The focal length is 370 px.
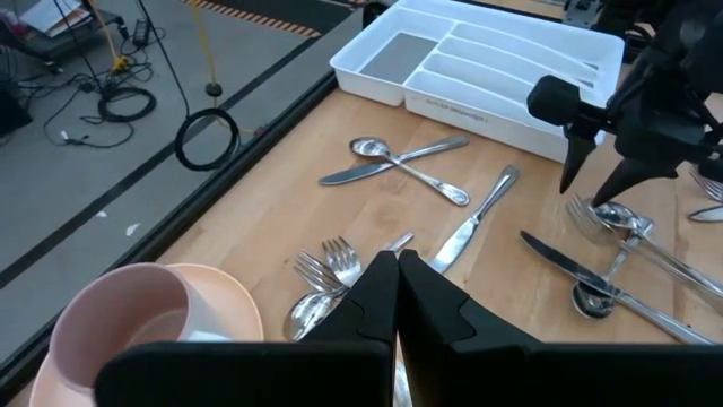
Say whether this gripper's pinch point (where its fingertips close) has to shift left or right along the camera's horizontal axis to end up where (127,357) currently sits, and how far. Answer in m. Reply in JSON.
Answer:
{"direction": "left", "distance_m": 0.034}

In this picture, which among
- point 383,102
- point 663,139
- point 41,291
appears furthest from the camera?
point 41,291

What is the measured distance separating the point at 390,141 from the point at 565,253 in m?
0.255

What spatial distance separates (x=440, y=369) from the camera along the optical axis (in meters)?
0.065

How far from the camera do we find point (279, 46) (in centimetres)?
240.1

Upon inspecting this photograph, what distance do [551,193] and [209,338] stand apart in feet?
1.311

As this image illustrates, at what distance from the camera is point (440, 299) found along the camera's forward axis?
74mm

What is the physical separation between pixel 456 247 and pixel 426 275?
0.320 meters

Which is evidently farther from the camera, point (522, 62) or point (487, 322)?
point (522, 62)

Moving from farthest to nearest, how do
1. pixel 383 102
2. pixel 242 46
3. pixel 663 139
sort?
pixel 242 46 > pixel 383 102 > pixel 663 139

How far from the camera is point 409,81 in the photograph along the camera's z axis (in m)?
0.520

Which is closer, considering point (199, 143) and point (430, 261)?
point (430, 261)

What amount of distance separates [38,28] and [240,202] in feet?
9.123

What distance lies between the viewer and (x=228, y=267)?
15.25 inches

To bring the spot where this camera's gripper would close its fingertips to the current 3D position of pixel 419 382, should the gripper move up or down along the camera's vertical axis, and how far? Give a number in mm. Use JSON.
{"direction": "down", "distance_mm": 19}

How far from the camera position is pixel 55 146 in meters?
1.825

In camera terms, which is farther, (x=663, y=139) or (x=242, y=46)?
(x=242, y=46)

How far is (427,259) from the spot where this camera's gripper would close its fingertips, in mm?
287

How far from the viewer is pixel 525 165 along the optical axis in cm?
47.2

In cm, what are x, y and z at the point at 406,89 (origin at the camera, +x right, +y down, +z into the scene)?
(5.8, -16.4, 51.1)

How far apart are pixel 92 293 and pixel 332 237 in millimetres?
219

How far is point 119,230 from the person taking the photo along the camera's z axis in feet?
4.868

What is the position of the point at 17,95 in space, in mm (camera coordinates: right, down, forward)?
(-1924, -621, 2013)

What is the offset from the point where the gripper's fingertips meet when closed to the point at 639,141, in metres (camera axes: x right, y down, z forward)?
(0.207, -0.071, 0.175)

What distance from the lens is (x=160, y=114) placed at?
196.3cm

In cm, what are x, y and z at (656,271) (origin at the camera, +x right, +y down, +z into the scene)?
(30.2, 6.6, 37.4)

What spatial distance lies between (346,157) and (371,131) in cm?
6.2
